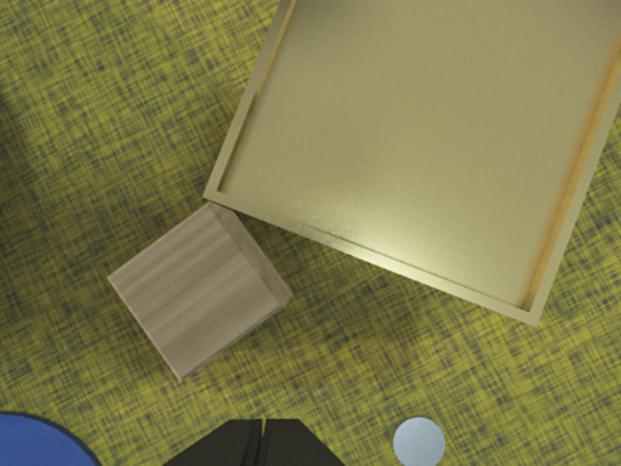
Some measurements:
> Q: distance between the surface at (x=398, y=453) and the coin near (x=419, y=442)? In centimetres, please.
1.0 centimetres.
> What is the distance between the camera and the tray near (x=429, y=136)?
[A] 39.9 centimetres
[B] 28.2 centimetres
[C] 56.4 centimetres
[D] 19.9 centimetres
D
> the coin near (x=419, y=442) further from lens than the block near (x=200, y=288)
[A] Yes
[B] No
A
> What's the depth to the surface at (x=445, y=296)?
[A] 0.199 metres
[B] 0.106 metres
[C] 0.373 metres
A
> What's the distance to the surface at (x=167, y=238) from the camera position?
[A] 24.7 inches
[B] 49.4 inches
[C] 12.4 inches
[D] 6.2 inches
D
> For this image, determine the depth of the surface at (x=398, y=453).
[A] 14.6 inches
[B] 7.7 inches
B
